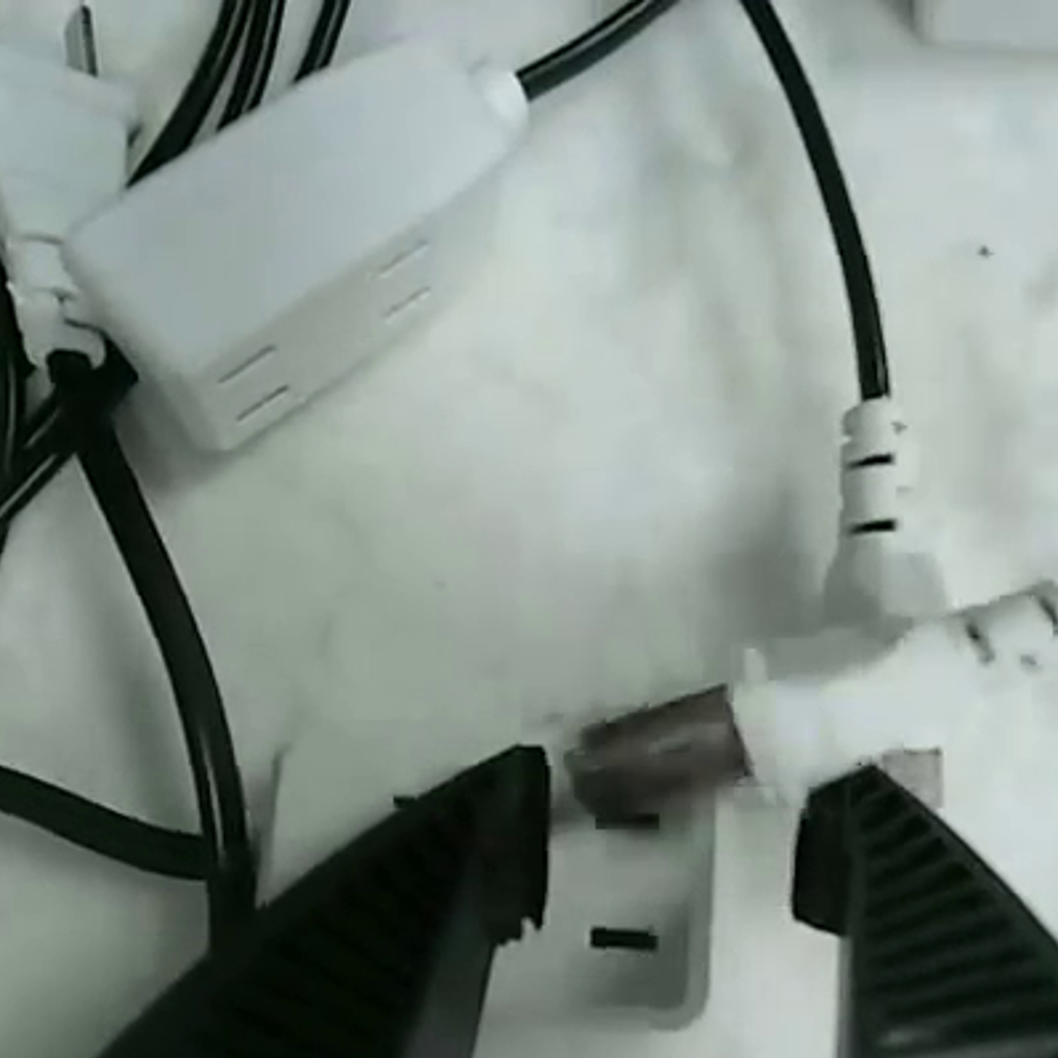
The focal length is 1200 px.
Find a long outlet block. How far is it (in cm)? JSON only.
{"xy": [301, 224], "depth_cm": 12.9}
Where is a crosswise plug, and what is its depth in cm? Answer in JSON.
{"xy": [913, 697], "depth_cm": 12.7}
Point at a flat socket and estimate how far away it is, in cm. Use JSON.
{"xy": [647, 966], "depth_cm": 14.0}
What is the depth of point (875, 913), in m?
0.105
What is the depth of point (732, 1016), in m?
0.138
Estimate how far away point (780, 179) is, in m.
0.157
